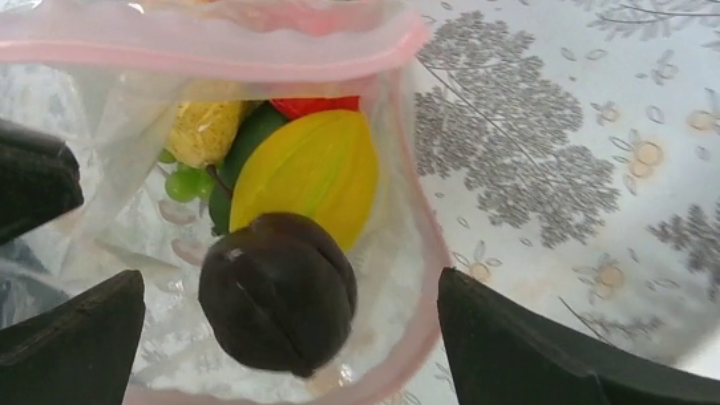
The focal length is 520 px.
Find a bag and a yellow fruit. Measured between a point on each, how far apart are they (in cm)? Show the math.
Bag: pixel (157, 36), depth ≈ 10.2 cm
Yellow fruit: pixel (316, 169), depth ≈ 22.6 cm
Offset across the image ≈ 3.9 cm
Depth offset = 22.6 - 10.2 = 12.4 cm
Distance = √(offset across the image² + depth offset²) = √(3.9² + 12.4²) = 13.0 cm
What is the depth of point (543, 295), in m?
0.26
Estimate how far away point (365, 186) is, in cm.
23.4
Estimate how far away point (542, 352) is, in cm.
8.7
